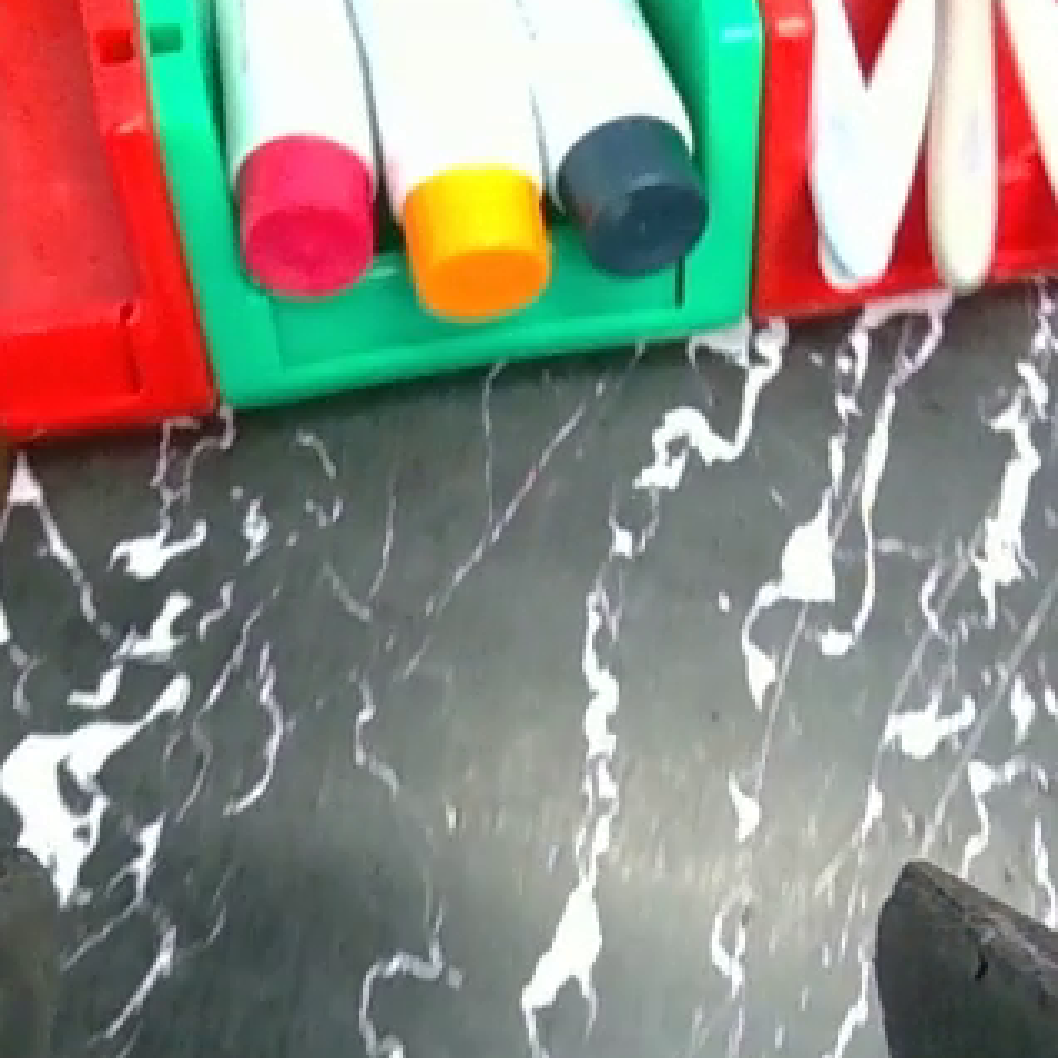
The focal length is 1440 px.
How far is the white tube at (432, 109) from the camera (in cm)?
29.4
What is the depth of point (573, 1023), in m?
0.336
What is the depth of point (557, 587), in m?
0.347
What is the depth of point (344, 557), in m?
0.345
